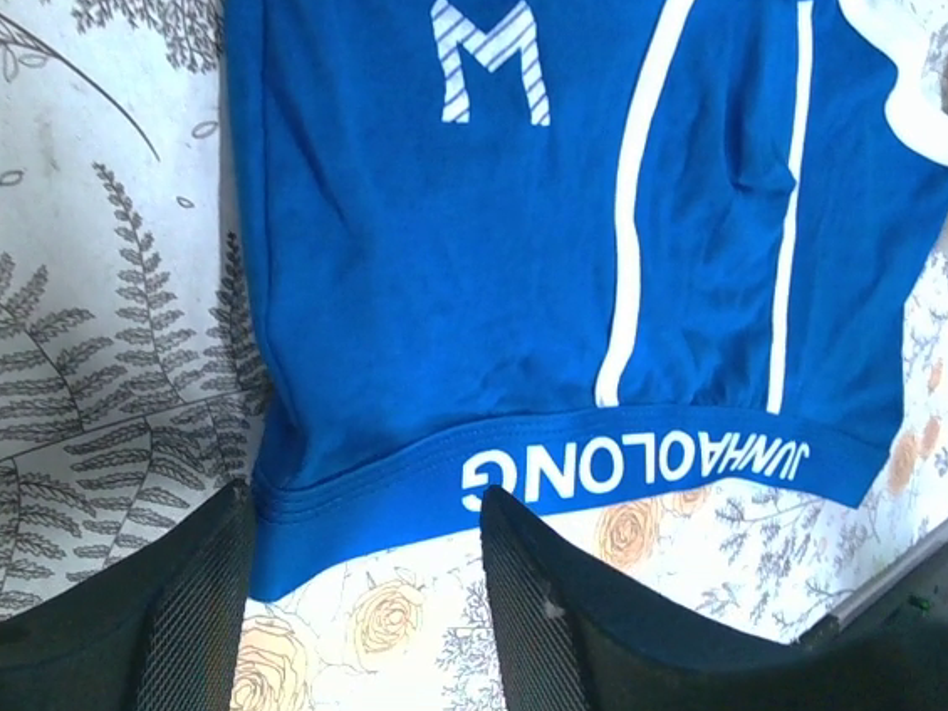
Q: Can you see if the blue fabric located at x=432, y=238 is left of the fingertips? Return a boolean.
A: false
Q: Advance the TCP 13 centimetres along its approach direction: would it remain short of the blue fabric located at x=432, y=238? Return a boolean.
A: false
